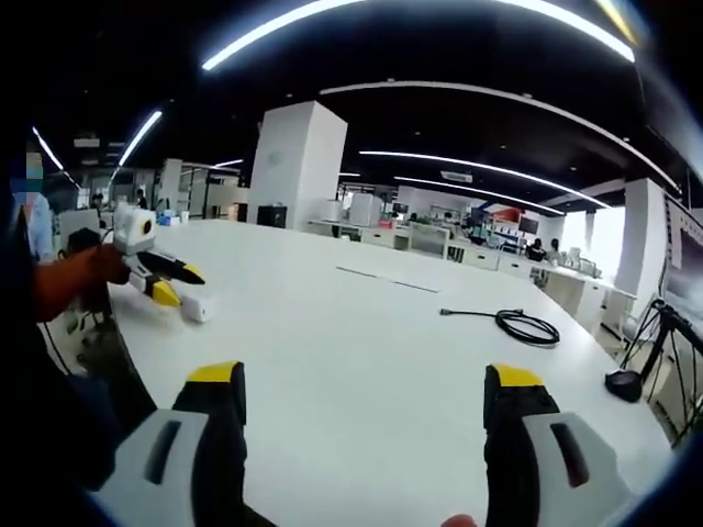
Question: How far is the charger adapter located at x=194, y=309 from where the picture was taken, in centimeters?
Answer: 24.9 cm

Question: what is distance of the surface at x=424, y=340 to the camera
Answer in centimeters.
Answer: 32.4 cm

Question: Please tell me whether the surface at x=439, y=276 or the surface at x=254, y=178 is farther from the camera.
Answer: The surface at x=254, y=178

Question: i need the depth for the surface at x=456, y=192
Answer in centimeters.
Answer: 542.6 cm

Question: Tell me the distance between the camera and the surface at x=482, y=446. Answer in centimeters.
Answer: 13.4 cm

